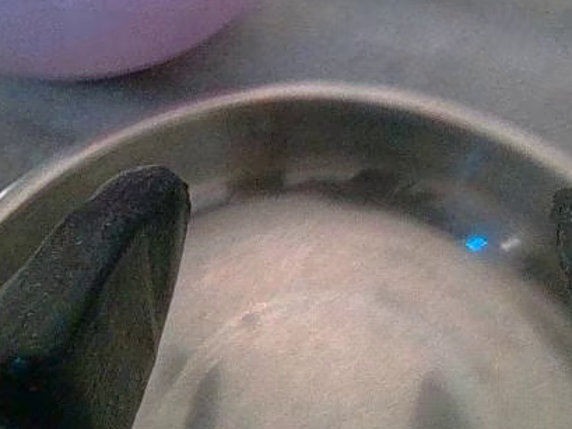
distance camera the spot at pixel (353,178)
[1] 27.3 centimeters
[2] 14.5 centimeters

2

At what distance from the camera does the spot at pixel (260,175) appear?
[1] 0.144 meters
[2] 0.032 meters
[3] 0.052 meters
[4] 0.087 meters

1

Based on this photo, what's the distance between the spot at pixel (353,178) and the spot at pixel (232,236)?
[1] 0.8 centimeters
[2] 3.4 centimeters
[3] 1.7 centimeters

2

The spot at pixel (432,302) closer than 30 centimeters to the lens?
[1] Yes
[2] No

1

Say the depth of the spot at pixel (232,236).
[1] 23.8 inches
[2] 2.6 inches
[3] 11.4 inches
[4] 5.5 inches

4

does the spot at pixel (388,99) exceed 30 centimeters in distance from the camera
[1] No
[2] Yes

1

